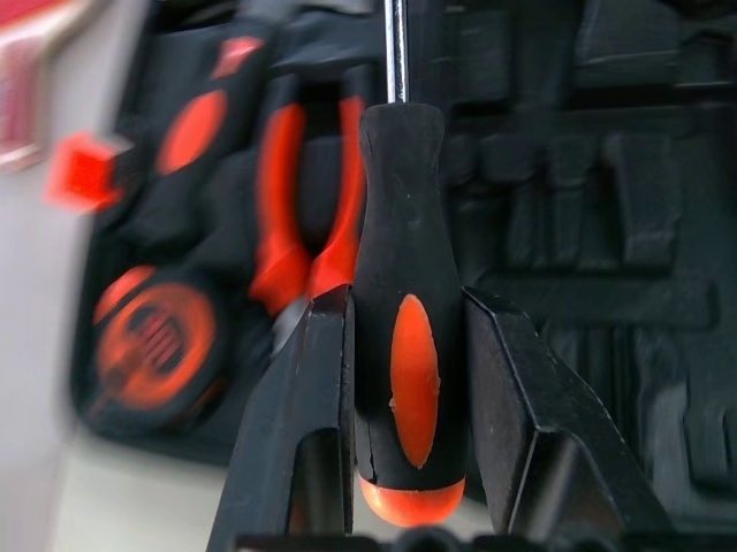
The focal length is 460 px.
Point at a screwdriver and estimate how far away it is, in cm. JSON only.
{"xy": [408, 332], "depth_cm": 8.6}
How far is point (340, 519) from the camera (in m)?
0.065
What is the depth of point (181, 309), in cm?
16.5
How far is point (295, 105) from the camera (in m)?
0.191
